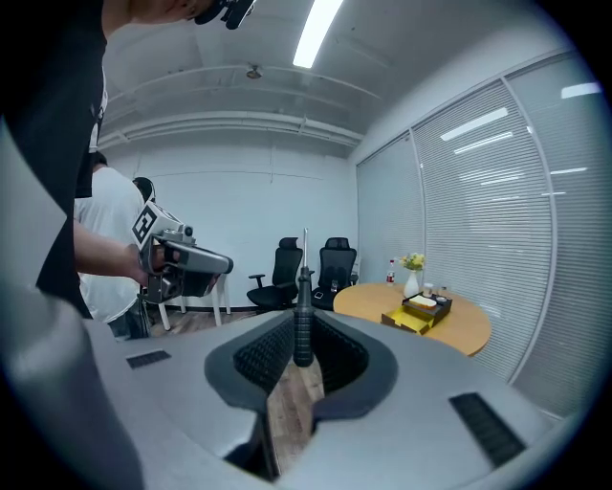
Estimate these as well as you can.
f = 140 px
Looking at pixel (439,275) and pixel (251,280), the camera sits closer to pixel (439,275).
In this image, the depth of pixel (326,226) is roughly 232.6 cm.
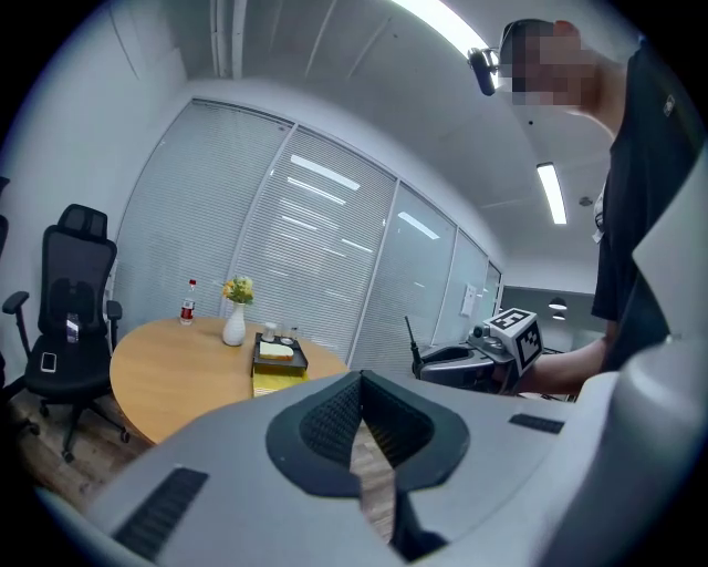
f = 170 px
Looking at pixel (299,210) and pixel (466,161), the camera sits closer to pixel (299,210).
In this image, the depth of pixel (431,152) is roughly 170.6 cm.
